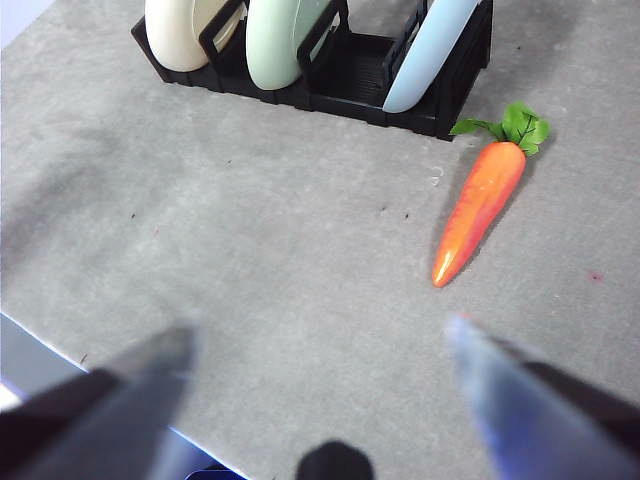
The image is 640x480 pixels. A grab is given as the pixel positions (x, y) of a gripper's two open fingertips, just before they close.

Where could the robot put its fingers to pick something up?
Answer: [[443, 209], [503, 233]]

